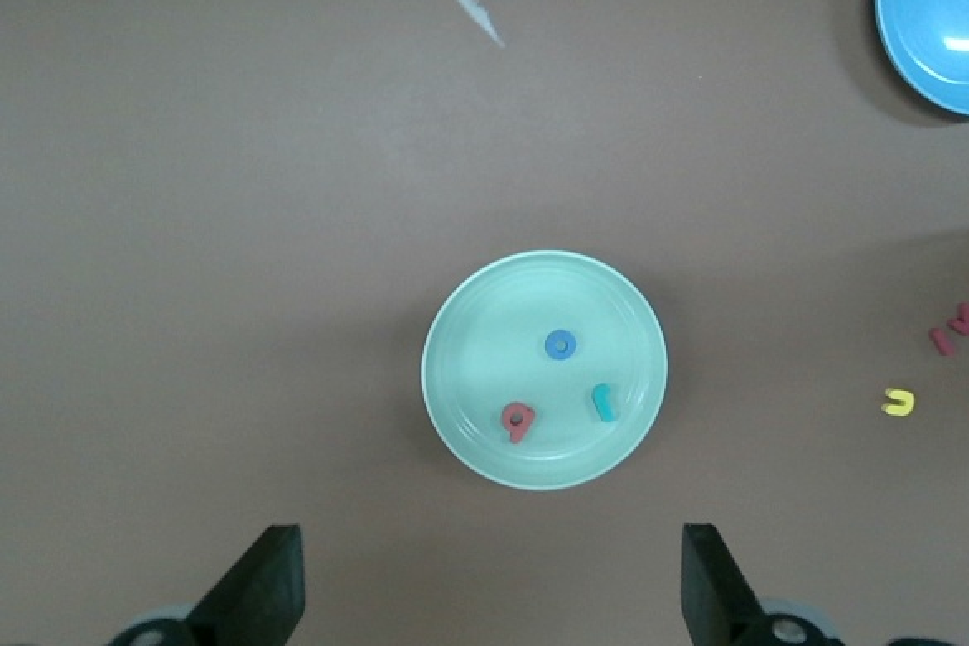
[INFO] end effector lateral offset to the pale mint-green plate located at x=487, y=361: Left 29 mm
[INFO] distance camera to the pale mint-green plate: 529 mm
